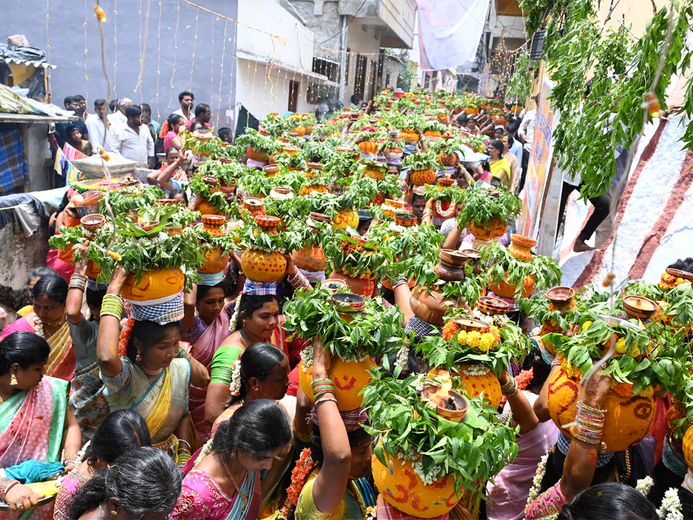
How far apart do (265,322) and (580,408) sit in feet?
6.77

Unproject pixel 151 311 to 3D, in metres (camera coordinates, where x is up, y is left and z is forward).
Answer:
(-0.29, 1.08, 3.11)

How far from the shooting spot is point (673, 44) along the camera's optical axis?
289 cm

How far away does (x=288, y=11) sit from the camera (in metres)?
19.9

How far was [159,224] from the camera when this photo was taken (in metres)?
3.21

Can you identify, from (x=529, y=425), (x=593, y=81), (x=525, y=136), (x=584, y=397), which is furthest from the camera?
(x=525, y=136)

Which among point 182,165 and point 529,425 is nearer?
point 529,425

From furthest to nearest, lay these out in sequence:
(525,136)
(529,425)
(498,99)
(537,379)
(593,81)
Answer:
1. (498,99)
2. (525,136)
3. (593,81)
4. (537,379)
5. (529,425)

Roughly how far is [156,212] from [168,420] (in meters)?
1.26

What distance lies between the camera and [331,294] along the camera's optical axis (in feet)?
8.56

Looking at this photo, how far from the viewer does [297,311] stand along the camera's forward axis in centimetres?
253

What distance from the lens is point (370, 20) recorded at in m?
26.2

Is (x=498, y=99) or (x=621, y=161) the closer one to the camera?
(x=621, y=161)

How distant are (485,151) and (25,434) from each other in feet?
33.1

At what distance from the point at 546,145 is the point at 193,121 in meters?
7.62

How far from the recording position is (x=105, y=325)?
2.88m

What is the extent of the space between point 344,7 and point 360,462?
23989 mm

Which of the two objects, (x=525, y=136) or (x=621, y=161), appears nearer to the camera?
(x=621, y=161)

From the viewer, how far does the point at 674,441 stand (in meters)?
2.37

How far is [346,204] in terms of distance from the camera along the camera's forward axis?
16.8 ft

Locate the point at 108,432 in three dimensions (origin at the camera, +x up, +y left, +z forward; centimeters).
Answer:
(-79, 110, 260)

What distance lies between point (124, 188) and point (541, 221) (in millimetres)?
4551

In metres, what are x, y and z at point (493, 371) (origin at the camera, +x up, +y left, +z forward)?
(-0.48, -0.63, 2.43)
